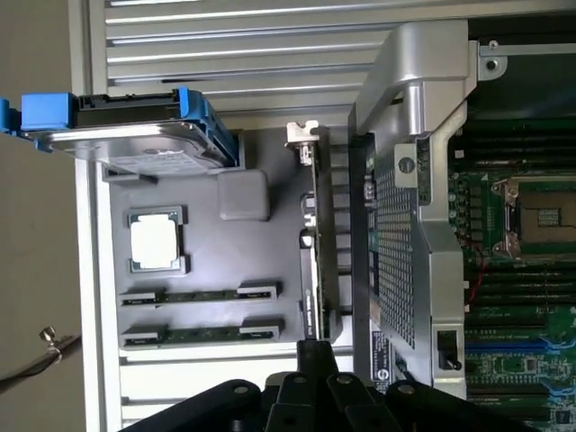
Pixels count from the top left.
In a left-right mirrored copy of the photo, which side of the square silver processor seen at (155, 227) is the processor socket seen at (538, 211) on, right or left? -> left
Which object has less sideways clearance from the picture's left border, the processor socket or the square silver processor? -> the square silver processor
